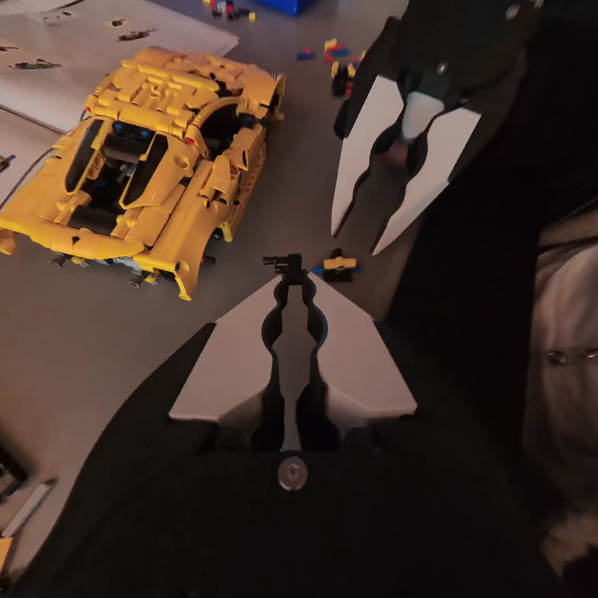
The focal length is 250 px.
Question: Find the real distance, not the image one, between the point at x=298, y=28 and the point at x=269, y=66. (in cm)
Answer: 11.3 centimetres

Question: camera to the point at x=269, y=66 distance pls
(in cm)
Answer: 31.1 centimetres

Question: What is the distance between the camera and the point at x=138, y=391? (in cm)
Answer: 7.1 centimetres

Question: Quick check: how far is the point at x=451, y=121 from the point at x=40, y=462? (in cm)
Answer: 31.0 centimetres

